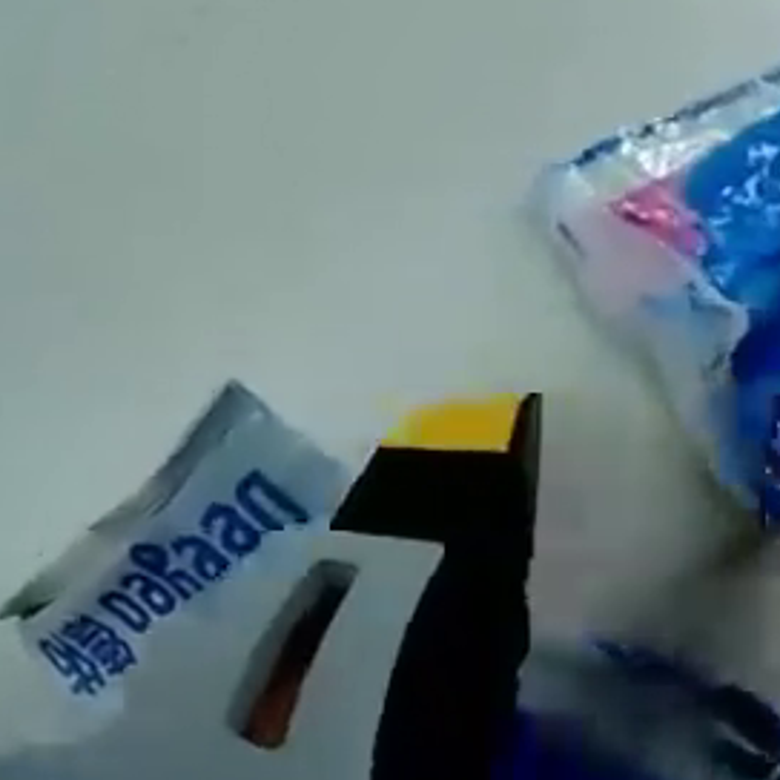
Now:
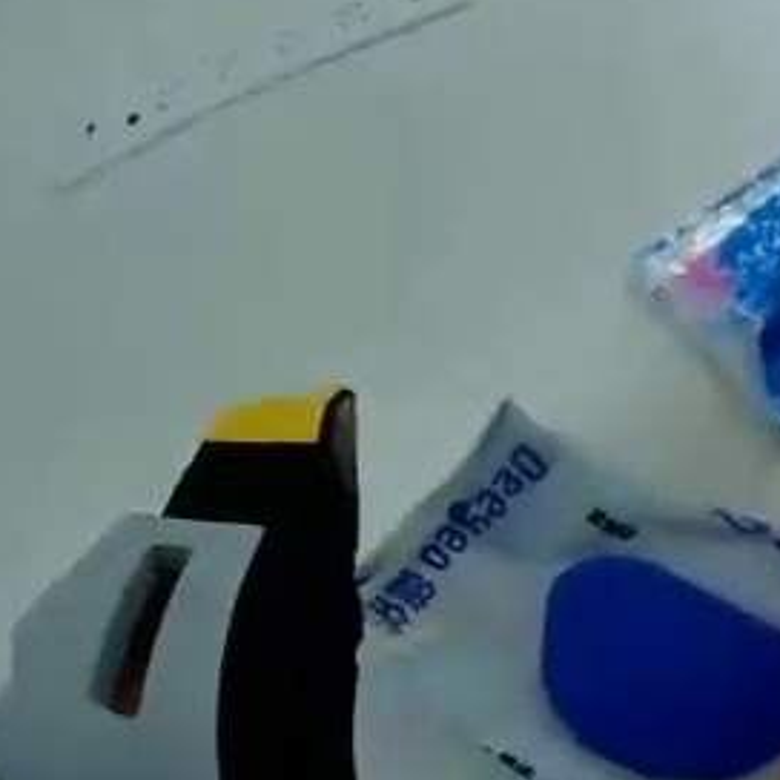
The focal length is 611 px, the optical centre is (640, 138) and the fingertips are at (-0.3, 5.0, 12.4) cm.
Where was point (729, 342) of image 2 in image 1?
[684, 340]
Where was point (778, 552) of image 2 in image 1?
[698, 708]
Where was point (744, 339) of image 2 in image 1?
[710, 340]
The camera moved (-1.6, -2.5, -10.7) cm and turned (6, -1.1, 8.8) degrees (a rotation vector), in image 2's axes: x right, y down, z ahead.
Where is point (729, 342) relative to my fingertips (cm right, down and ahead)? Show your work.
Match in image 1: (684, 340)
Lens distortion: small
Without the rotation = (684, 340) rotated by (-6, 1.1, -8.8) degrees = (735, 403)
Shift in y = 403 - 342 = 61 px
Pixels from centre = 403 - 138 = 265 px
Depth = (focal length × move down - pixels from centre × move ahead) / shift = (611 × (-2.5) - 265 × (-10.7)) / 61 = (-1527.5 - (-2835.5)) / 61 = 1308 / 61 = 21.4 cm
Right of the camera ≈ 3.3 cm
Down from the camera ≈ 7.5 cm
Offset = (right, down, depth) - fingertips = (3.3, 7.5, 21.4) - (-0.3, 5.0, 12.4) = (3.6, 2.5, 9.0) cm
If I closed now, would that point be between the fingertips? no
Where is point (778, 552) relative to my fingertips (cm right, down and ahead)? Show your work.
Match in image 1: (698, 708)
Lens distortion: too large to triangulate
Estimated depth ≈ 18.5 cm
Right of the camera ≈ 5.1 cm
Down from the camera ≈ 15.4 cm
Offset = (right, down, depth) - fingertips = (5.1, 15.4, 18.5) - (-0.3, 5.0, 12.4) = (5.4, 10.4, 6.1) cm
If I closed now, would that point be between the fingertips? no
